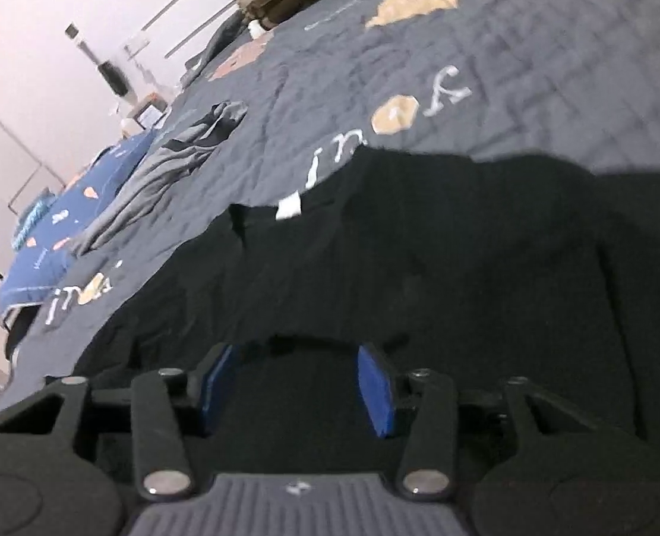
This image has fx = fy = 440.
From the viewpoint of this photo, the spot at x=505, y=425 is 79 millimetres away.
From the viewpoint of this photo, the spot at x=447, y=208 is 291 millimetres away.
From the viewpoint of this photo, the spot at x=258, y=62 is 1069 millimetres away.
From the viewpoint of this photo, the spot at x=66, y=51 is 1676 millimetres away.
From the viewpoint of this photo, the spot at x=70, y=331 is 617 millimetres away.
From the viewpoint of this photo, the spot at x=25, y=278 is 924 millimetres away.
